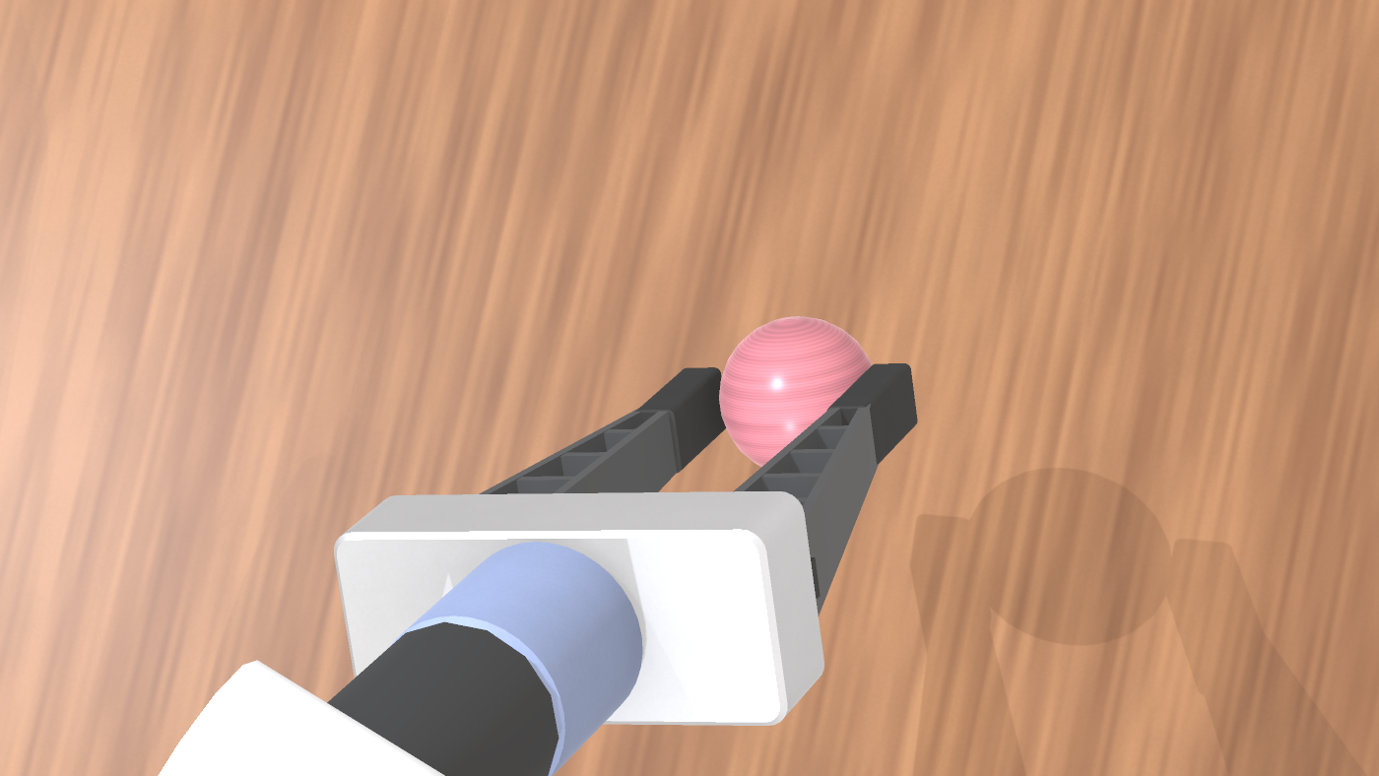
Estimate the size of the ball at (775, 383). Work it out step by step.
True span ≈ 3.5 cm
Edge pixels: (728, 431), (835, 325)
Span in the image = √((835 - 728)² + (431 - 325)²) = 151 px
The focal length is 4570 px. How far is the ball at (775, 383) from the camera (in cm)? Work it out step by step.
Distance from the camera = focal length · true span / span in the image = 4570 · 3.5 / 151 = 105.9 cm
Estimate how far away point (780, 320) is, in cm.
106.4
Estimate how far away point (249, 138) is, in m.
1.197
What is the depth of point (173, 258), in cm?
119.2
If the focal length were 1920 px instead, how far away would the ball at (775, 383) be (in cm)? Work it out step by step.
Distance from the camera = focal length · true span / span in the image = 1920 · 3.5 / 151 = 44.5 cm
